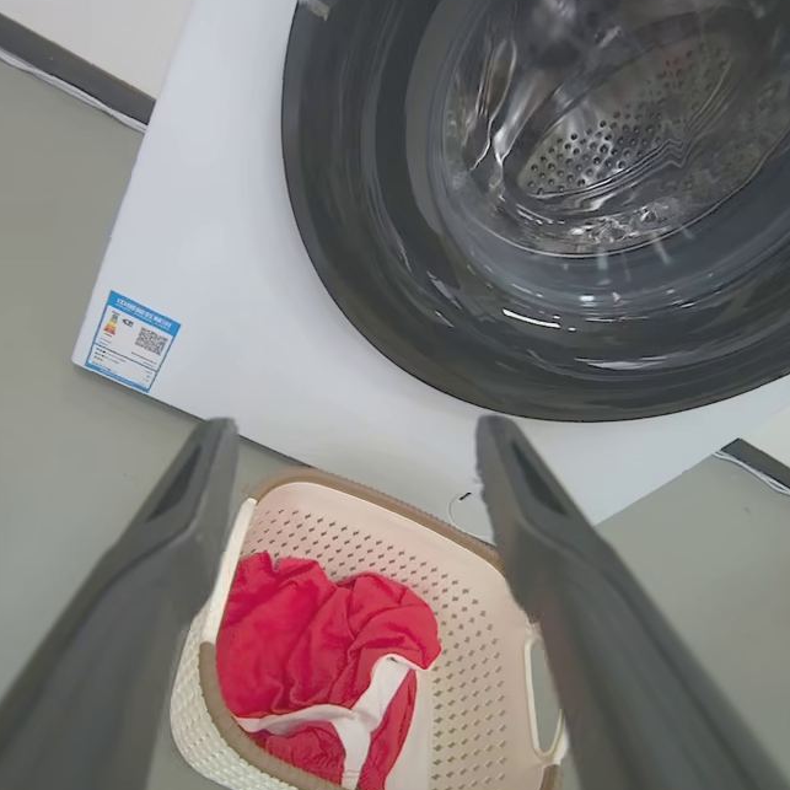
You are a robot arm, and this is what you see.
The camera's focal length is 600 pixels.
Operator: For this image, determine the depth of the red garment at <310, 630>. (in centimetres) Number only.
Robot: 52.4
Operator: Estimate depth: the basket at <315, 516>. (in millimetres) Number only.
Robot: 542
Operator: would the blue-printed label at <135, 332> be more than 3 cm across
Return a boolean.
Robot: True
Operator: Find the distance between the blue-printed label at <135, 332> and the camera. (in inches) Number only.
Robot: 22.5
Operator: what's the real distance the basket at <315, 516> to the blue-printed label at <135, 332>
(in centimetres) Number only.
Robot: 24.2
